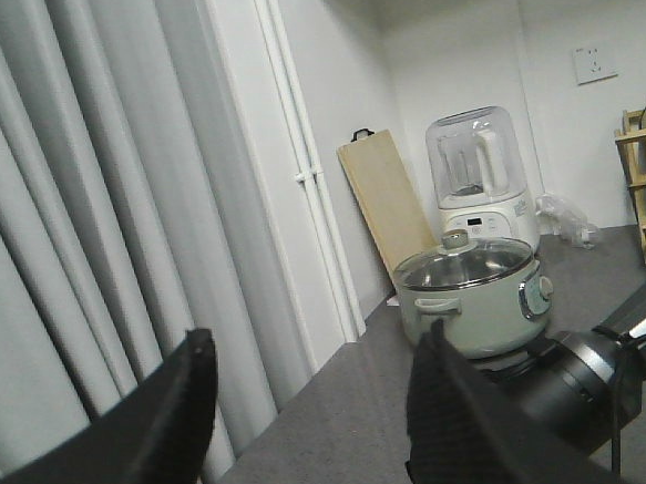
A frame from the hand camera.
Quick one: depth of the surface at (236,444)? 85.0 cm
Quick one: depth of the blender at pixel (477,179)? 126.9 cm
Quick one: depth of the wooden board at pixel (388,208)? 125.9 cm
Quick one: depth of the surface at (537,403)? 36.4 cm
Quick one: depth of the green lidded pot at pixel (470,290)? 86.2 cm
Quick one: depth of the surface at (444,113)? 144.0 cm
